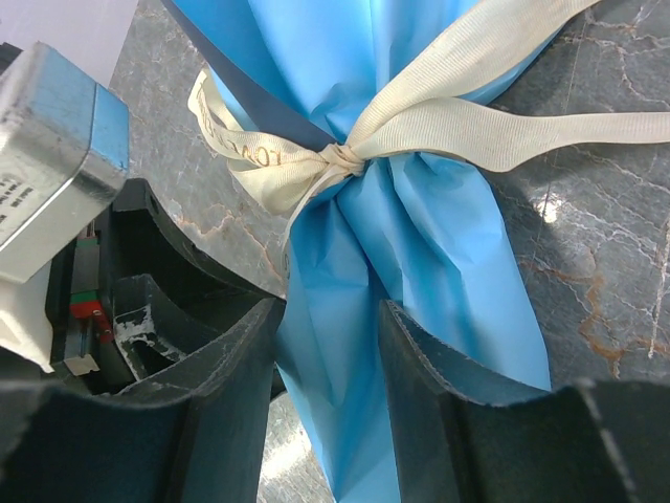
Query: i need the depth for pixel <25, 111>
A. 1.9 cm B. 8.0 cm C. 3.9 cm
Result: B
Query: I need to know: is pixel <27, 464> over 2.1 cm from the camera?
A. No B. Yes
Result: B
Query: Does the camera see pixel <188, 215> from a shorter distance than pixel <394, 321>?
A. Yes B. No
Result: B
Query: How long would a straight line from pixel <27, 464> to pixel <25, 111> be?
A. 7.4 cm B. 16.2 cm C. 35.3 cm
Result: A
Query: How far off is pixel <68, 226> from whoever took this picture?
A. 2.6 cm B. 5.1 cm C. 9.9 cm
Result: C
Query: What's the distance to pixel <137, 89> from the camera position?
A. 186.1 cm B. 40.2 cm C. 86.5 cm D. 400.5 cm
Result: B
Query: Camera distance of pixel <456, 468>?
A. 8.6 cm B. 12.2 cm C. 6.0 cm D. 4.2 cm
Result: C
